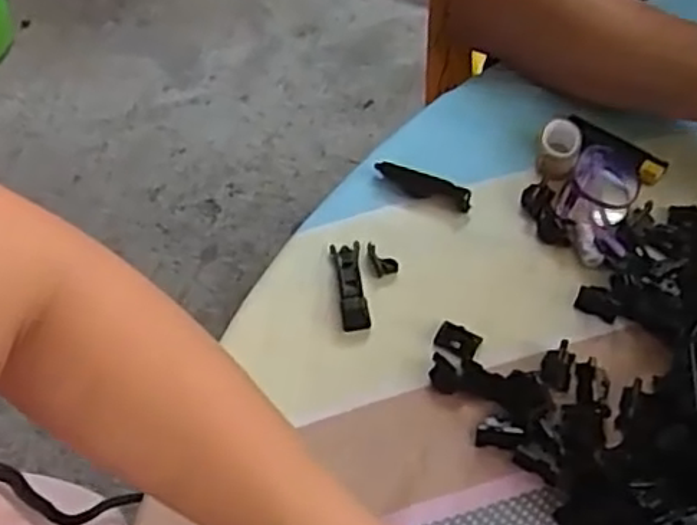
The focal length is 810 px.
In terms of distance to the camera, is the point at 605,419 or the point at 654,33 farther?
the point at 654,33

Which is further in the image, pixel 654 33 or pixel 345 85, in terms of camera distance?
pixel 345 85

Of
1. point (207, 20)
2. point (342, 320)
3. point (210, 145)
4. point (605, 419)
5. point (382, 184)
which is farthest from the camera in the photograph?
point (207, 20)

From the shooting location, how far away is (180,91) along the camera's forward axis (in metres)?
1.826

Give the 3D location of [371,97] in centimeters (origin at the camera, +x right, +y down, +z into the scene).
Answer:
(5.0, -35.8, 176.6)

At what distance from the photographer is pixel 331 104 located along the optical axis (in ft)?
5.798

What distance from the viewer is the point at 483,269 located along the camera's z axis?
55.3 cm

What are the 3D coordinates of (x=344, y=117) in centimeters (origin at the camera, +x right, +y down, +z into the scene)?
(-0.8, -30.6, 171.9)

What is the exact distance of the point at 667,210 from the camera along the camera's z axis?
554 millimetres

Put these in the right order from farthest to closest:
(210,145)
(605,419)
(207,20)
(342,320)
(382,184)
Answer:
(207,20) > (210,145) > (382,184) > (342,320) > (605,419)

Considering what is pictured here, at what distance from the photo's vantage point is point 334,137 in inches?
65.95

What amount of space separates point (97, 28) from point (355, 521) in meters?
1.918

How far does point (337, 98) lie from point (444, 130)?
1185mm

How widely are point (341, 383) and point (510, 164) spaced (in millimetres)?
208

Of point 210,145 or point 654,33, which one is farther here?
point 210,145

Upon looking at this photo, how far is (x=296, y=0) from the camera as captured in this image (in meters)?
1.954

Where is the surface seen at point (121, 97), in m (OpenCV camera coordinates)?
(-0.514, -0.375, 1.887)

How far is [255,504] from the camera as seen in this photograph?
327 mm

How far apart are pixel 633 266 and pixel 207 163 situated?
4.265ft

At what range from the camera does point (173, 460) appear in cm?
33.0

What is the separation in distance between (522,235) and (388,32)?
141.6 cm

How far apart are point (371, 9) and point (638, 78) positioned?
4.825ft

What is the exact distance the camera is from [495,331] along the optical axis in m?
0.525
